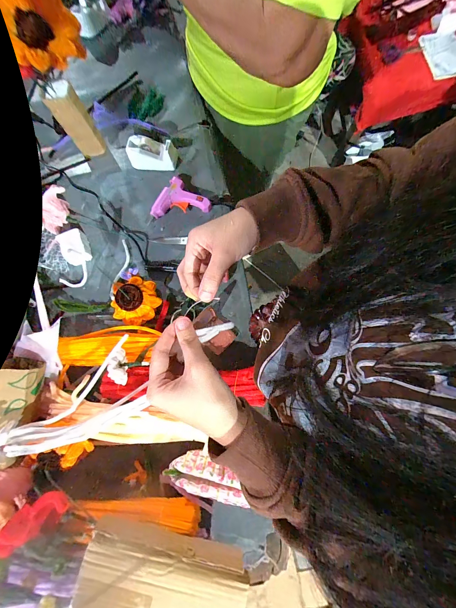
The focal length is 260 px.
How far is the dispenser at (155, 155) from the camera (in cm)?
55.8
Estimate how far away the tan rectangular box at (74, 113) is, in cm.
52.1
